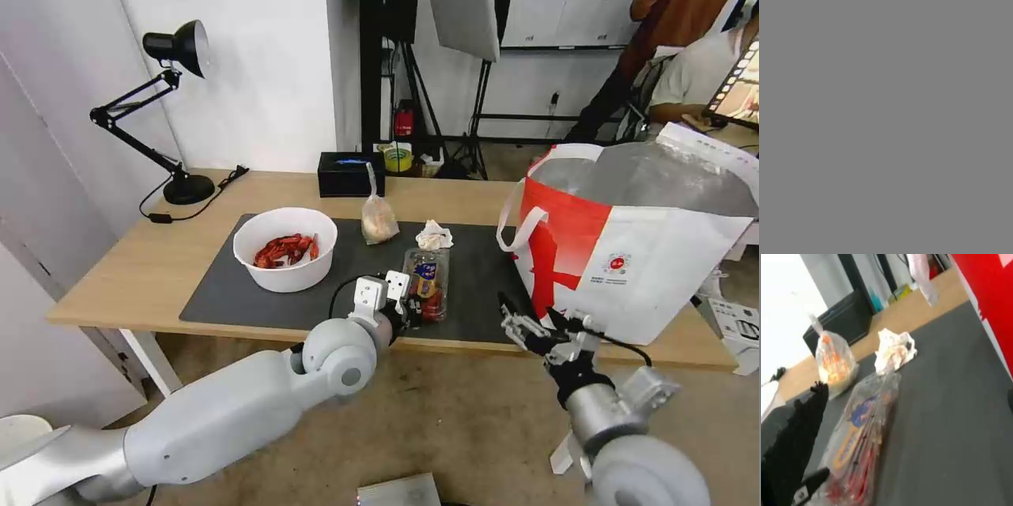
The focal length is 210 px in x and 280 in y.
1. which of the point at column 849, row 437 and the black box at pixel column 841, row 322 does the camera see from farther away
black box at pixel column 841, row 322
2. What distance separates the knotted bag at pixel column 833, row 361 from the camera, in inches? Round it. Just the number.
20
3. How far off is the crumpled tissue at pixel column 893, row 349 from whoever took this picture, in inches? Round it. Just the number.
18
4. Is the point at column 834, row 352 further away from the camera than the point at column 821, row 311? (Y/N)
N
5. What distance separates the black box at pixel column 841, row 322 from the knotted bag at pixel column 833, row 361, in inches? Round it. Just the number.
9
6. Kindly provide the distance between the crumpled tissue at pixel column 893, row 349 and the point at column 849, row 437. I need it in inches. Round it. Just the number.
7
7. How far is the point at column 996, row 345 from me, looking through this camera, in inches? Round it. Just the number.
8
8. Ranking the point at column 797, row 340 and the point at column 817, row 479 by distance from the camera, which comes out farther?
point at column 797, row 340
